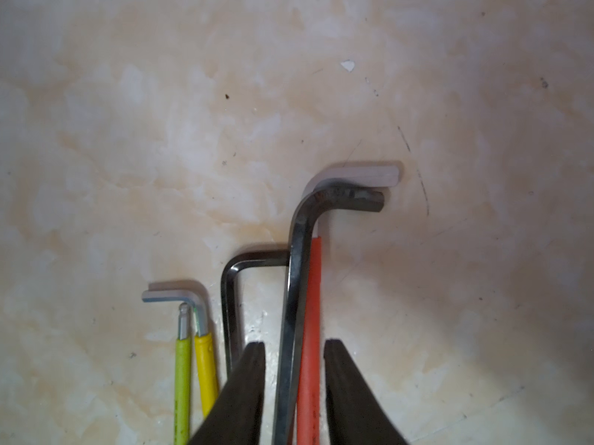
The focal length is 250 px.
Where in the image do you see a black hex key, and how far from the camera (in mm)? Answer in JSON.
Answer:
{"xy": [296, 270], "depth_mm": 127}

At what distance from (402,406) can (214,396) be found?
107mm

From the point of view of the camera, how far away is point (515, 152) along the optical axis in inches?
5.40

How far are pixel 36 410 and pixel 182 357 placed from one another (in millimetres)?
107

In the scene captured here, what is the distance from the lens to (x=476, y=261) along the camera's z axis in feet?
0.458

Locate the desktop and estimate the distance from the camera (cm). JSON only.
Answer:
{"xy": [87, 154], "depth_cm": 14.6}

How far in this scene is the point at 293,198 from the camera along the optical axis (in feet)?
0.467

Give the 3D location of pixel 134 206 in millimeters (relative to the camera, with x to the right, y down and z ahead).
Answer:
(-98, -9, 146)

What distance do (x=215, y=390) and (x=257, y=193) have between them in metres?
0.109

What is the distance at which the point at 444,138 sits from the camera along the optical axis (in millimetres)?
138

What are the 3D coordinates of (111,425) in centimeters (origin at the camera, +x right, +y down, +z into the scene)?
(-11.6, 11.8, 15.2)

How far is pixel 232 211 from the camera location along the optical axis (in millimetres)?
144

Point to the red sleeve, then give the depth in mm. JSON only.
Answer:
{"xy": [310, 327], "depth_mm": 133}

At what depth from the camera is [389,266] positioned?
141 millimetres

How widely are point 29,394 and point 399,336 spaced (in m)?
0.232

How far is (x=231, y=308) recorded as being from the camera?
0.139m

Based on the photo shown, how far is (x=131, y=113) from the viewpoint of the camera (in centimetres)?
14.5
